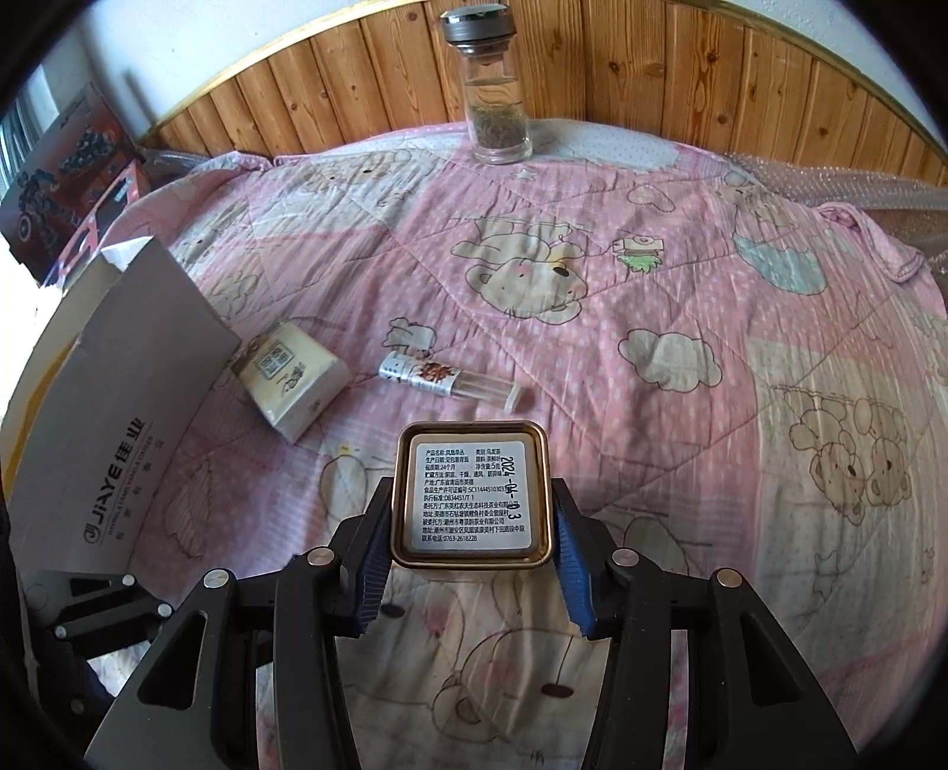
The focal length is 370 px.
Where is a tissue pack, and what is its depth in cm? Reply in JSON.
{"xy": [291, 379], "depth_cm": 19.4}
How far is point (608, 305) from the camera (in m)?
0.217
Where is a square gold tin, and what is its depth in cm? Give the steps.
Position in the image: (474, 492)
Edges: (392, 497), (551, 494)
Span in the image = √((551 - 392)² + (497 - 494)²) = 159 px
Physical span ≈ 4.7 cm
Depth = focal length · physical span / span in the image = 370 · 4.7 / 159 = 10.9 cm
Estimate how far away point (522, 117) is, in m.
0.306
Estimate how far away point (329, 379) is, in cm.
20.1
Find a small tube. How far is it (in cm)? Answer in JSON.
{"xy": [451, 379], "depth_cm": 19.6}
